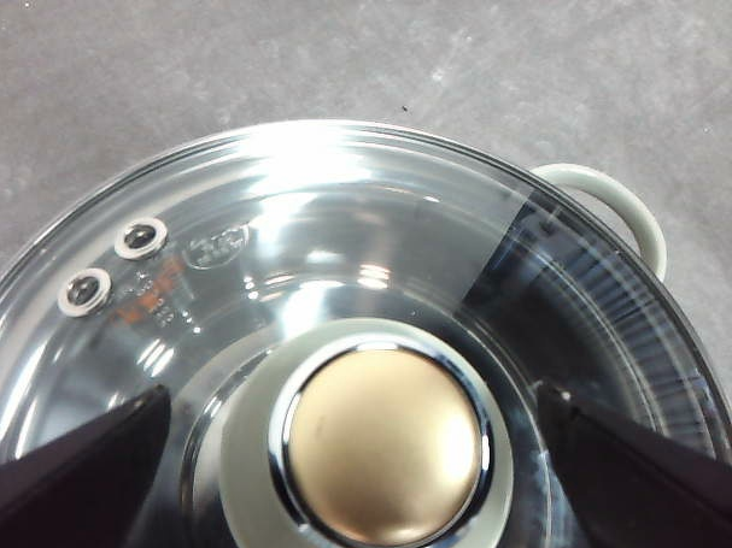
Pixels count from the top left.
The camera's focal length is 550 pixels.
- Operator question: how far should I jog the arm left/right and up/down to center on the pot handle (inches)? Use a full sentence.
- The gripper is lined up with the pot handle once it moves 3.9 inches right and 1.3 inches up.
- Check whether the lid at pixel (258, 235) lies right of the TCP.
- no
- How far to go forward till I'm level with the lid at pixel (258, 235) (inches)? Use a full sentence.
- For the fingertips to be even with the lid at pixel (258, 235), the arm must advance 3.4 inches.
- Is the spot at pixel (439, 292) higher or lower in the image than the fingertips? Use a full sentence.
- The spot at pixel (439, 292) is higher in the image.
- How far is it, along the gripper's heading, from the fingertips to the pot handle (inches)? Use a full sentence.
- Moving straight along its axis, the tool tip reaches the level of the pot handle after 4.5 inches.
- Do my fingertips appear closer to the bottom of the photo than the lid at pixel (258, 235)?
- Yes.
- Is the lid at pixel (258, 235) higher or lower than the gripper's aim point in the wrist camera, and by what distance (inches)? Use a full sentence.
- From the hand camera's perspective, the lid at pixel (258, 235) is offset from the gripper centerline by 0.7 inches up.
